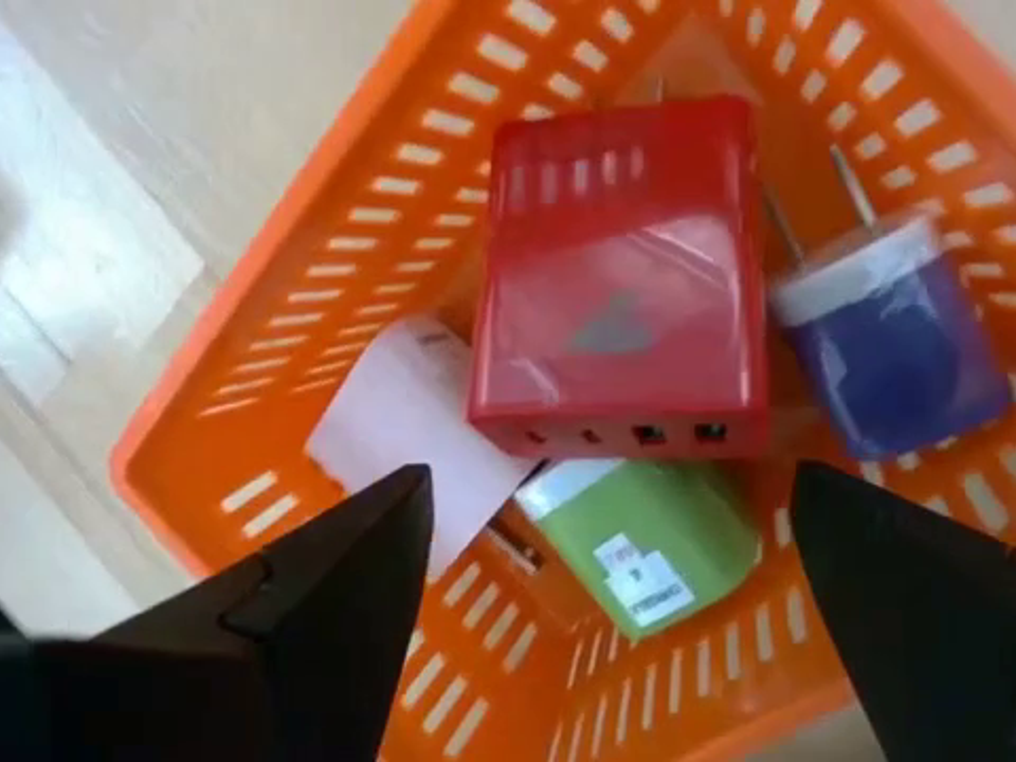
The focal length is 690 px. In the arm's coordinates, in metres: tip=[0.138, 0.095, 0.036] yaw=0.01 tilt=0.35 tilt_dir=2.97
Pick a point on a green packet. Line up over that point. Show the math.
Green packet: pixel (638, 538)
Spot straight below the gripper: (676, 403)
Offset right in the picture: about -0.001 m
Offset up in the picture: about -0.018 m
Picture right, in the arm's axes = (cos(yaw), sin(yaw)) = (cos(0.01), sin(0.01)) = (1.000, 0.010)
Picture up, in the arm's axes = (-sin(yaw), cos(yaw)) = (-0.010, 1.000)
Move = offset right * picture right + offset up * picture up = -0.001 * (1.000, 0.010) + (-0.018) * (-0.010, 1.000) = (-0.001, -0.018) m
New position = tip + move = (0.138, 0.095) + (-0.001, -0.018) = (0.137, 0.077) m
Distance to move = sqrt((-0.001)^2 + (-0.018)^2) = 0.018 m
Lined up already (within 0.02 m)? 0.018 < 0.02, so yes
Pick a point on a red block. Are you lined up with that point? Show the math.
Red block: pixel (619, 276)
Spot straight below the gripper: (676, 403)
Offset right in the picture: about -0.002 m
Offset up in the picture: about 0.035 m
Picture right, in the arm's axes = (cos(yaw), sin(yaw)) = (cos(0.01), sin(0.01)) = (1.000, 0.010)
Picture up, in the arm's axes = (-sin(yaw), cos(yaw)) = (-0.010, 1.000)
Move = offset right * picture right + offset up * picture up = -0.002 * (1.000, 0.010) + 0.035 * (-0.010, 1.000) = (-0.002, 0.035) m
New position = tip + move = (0.138, 0.095) + (-0.002, 0.035) = (0.136, 0.130) m
Distance to move = sqrt((-0.002)^2 + 0.035^2) = 0.035 m
Lined up (within 0.02 m)? 0.035 >= 0.02, so no
